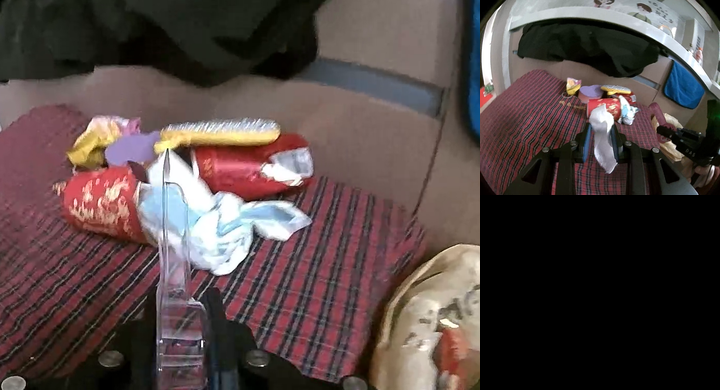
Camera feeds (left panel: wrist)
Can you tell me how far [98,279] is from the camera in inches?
8.52

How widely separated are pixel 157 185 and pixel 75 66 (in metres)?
0.328

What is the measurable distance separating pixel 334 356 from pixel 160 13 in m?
0.299

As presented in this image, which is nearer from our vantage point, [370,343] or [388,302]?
[370,343]

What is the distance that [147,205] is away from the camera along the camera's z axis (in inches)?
7.87

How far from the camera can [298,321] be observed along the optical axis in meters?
0.194

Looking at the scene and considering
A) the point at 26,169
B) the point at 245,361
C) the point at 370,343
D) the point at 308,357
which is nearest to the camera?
the point at 245,361

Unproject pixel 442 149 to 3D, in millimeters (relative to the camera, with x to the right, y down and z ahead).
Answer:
(183, -43, 242)

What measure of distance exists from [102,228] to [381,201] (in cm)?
24.8

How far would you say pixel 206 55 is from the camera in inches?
10.11

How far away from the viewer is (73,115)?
1.503 ft

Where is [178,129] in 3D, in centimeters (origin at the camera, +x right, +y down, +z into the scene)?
(-4.9, -5.4, 25.6)

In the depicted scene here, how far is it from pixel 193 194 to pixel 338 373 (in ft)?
0.484

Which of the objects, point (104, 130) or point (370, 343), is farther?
point (104, 130)

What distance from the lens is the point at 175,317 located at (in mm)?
99

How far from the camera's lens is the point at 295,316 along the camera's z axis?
0.648 ft

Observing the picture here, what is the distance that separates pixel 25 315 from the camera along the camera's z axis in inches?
7.18

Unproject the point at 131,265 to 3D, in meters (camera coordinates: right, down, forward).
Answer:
(-0.083, 0.054, 0.229)

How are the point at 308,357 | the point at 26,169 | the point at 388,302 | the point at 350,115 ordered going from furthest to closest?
the point at 26,169 → the point at 350,115 → the point at 388,302 → the point at 308,357

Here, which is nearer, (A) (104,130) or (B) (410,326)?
(B) (410,326)

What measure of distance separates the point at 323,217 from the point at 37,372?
254 millimetres

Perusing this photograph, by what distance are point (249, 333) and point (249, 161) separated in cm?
18.2

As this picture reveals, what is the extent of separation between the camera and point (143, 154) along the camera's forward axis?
0.308 meters
